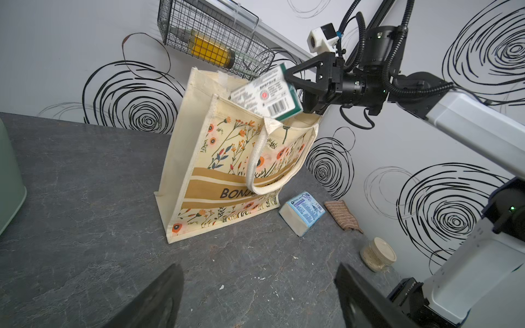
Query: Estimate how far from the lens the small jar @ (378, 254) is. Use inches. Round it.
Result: 23 in
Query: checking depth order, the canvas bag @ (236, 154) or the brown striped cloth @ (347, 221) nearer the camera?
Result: The canvas bag
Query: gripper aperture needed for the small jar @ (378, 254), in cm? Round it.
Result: 10 cm
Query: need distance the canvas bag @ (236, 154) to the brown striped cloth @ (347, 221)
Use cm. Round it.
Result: 60 cm
